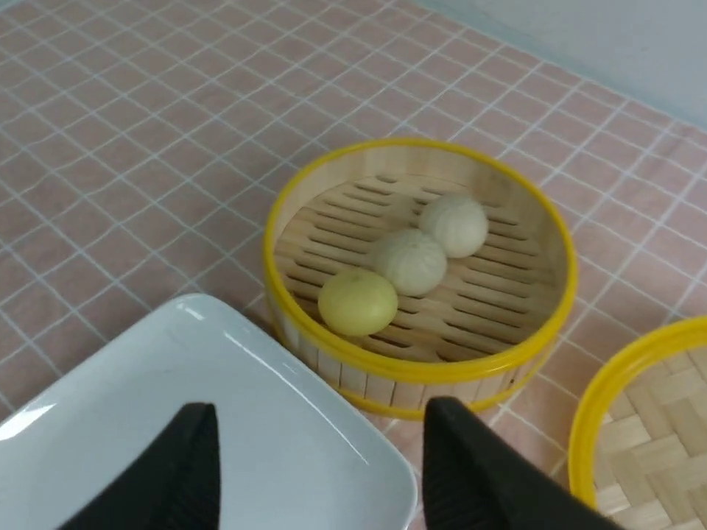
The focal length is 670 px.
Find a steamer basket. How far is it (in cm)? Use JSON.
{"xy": [464, 347], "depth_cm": 46.5}
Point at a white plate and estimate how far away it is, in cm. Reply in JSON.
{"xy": [317, 473], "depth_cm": 43.6}
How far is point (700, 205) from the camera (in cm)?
58.4
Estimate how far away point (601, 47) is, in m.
0.676
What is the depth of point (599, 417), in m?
0.446
